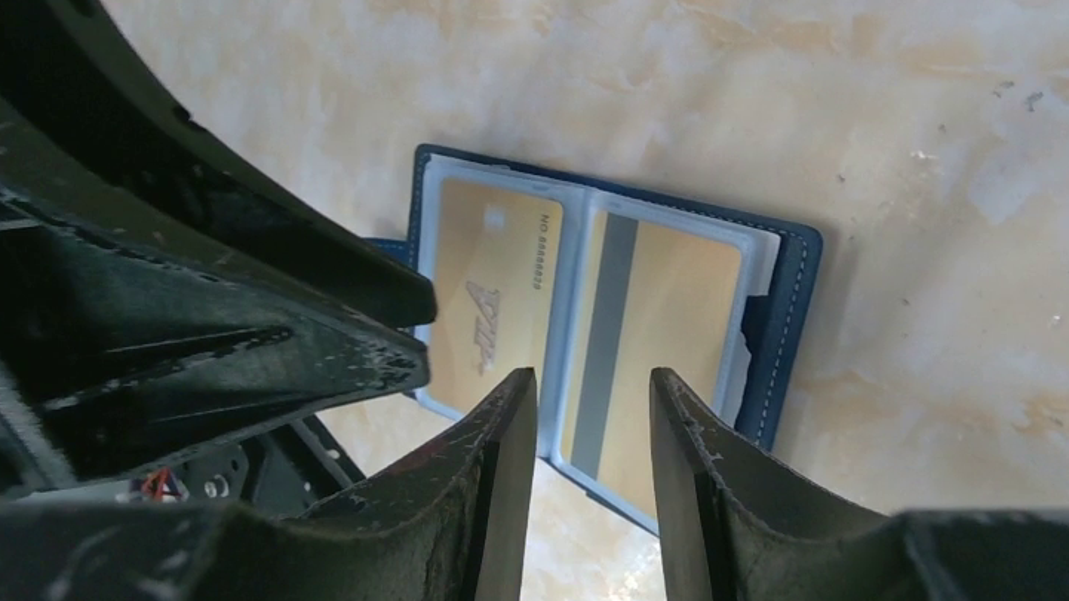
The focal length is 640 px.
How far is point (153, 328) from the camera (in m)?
0.140
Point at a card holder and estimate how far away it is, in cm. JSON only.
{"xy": [685, 232], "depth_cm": 17.9}
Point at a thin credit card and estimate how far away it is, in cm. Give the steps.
Location: (659, 276)
Endpoints: (613, 492), (669, 229)
Size in the image = √((669 - 613)² + (492 - 229)²) = 269 px
Real size ≈ 8.5 cm
Depth = focal length · real size / size in the image = 640 · 8.5 / 269 = 20.2 cm
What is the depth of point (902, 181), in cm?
16.1
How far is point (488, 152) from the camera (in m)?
0.231
